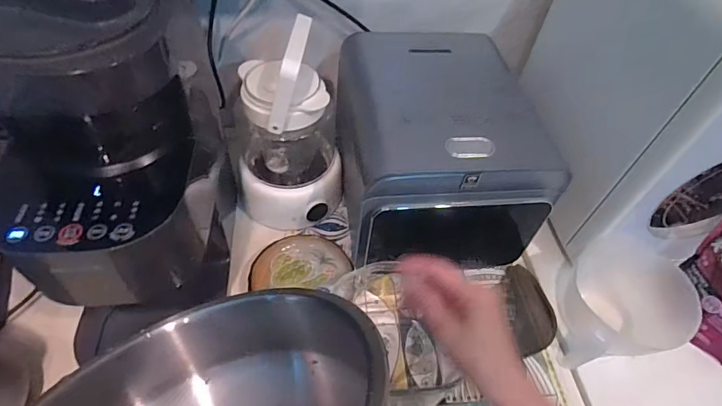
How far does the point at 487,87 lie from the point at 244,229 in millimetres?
435

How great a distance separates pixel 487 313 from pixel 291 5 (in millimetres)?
576

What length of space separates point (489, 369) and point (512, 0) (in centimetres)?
64.1

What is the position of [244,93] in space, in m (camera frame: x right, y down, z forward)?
(-0.151, -0.142, 0.554)

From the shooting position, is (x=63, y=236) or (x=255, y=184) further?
(x=255, y=184)

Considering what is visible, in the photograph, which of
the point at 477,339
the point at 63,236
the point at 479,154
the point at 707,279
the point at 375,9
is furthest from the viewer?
the point at 375,9

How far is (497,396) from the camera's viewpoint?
313 mm

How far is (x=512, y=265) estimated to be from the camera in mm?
670

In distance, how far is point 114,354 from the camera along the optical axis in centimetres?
29.6

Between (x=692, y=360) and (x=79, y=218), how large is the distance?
76.2cm

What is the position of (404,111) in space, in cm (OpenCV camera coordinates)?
(5.7, -11.9, 55.1)

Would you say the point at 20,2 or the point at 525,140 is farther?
the point at 525,140

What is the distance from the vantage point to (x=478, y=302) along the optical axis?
1.062 feet

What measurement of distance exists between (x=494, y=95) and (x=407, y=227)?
242mm

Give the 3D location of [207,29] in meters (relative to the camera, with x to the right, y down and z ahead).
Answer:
(-0.237, -0.268, 0.654)

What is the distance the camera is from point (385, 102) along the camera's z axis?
1.802 feet

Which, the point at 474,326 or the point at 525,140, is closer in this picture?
the point at 474,326

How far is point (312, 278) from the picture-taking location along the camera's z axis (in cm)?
61.1

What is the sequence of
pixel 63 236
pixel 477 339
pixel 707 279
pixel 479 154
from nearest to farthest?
pixel 477 339
pixel 63 236
pixel 479 154
pixel 707 279

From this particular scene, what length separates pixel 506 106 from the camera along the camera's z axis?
1.917ft

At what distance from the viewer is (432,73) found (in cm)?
60.9

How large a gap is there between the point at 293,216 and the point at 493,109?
32.8cm

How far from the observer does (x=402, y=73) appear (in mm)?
596
